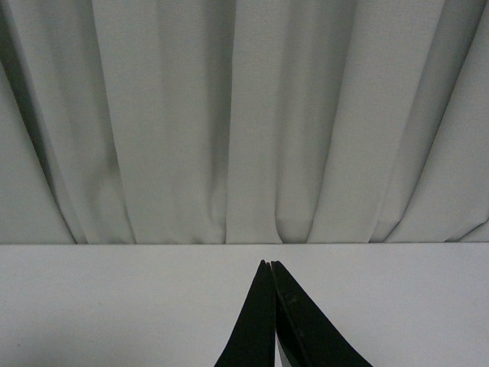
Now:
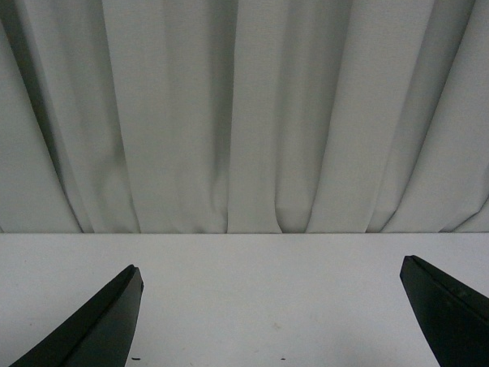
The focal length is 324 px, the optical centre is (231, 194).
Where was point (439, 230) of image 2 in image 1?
[445, 240]
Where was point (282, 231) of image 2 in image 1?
[283, 242]
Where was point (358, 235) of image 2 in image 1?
[361, 246]
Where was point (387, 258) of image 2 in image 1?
[391, 270]
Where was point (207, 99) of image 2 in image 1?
[204, 106]
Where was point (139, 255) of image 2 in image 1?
[133, 267]
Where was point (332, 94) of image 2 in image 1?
[335, 101]
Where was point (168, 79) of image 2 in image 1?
[163, 86]
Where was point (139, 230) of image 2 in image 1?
[135, 241]
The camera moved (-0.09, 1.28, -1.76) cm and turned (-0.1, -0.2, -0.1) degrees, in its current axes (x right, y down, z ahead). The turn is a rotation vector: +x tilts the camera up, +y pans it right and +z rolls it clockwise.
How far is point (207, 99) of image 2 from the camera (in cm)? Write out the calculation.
Same point in image 1: (204, 106)
Lens distortion: small
Corrected for the turn = (204, 106) rotated by (0.1, 0.2, 0.1) degrees = (205, 105)
Parallax in y = 105 − 99 = 6 px, too small to triangulate
Depth by eye ≈ 39.4 cm
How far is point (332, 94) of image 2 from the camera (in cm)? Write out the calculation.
Same point in image 1: (335, 101)
Lens distortion: small
Corrected for the turn = (335, 101) rotated by (0.1, 0.2, 0.1) degrees = (336, 100)
Parallax in y = 100 − 94 = 6 px, too small to triangulate
Depth by eye ≈ 39.3 cm
